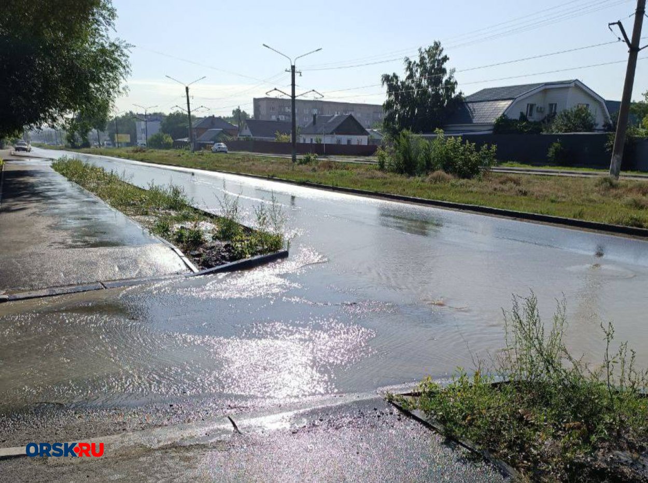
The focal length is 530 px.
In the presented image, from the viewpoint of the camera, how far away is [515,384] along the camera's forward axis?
4.07 meters

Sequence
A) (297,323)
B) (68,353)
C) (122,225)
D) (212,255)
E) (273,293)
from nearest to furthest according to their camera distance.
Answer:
1. (68,353)
2. (297,323)
3. (273,293)
4. (212,255)
5. (122,225)

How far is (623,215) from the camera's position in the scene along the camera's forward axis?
1339 cm

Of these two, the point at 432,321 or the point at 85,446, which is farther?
the point at 432,321

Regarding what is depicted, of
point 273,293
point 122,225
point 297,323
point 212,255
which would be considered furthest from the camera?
point 122,225

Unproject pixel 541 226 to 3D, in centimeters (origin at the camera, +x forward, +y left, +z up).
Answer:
(1305, -539, 36)

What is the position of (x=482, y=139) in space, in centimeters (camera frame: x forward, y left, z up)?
(4438, -1338, 856)

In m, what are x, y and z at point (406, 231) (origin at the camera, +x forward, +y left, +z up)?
(12.05, -1.89, 0.23)

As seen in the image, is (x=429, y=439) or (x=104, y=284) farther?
(x=104, y=284)

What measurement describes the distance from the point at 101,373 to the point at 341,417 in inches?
84.5

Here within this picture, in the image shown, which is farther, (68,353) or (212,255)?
(212,255)

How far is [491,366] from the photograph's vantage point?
4887mm

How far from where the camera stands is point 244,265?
336 inches

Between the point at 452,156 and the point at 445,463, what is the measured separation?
22.8 meters

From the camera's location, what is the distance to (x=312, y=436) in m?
3.61

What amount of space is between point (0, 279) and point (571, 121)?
47742 mm

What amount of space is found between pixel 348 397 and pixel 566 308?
3.69 m

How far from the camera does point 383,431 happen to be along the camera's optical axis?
3.66 meters

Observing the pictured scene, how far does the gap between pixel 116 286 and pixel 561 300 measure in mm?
5944

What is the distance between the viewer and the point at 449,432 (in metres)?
3.55

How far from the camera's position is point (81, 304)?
21.0 ft

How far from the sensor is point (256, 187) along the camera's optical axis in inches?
942

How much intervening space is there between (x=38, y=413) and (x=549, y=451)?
11.6 feet
